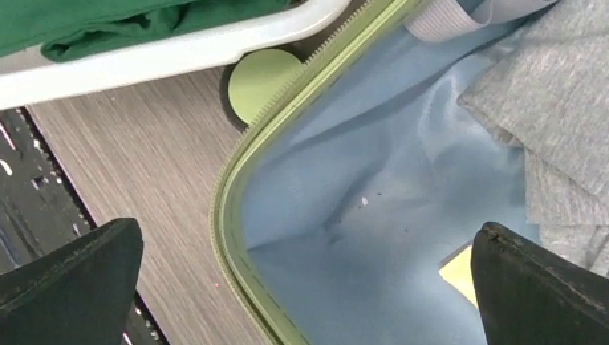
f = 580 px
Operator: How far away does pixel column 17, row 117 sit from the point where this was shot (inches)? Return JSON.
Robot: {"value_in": 15.6}
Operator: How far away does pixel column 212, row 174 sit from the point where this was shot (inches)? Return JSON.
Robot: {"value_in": 14.4}
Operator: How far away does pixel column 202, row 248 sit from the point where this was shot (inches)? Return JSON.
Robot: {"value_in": 14.5}
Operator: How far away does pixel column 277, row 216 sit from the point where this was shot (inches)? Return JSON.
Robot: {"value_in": 10.8}
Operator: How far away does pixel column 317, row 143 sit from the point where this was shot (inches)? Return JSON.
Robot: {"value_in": 11.1}
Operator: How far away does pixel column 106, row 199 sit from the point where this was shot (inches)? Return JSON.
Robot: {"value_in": 15.1}
